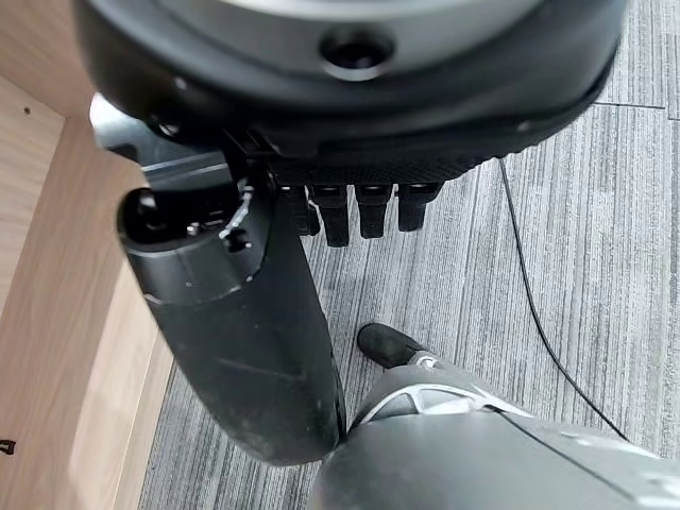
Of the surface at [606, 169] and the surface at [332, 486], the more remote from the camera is the surface at [606, 169].
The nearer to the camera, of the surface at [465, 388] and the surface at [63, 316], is the surface at [465, 388].
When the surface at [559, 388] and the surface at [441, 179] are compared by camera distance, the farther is the surface at [559, 388].
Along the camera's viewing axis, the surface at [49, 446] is 52.1 cm out.
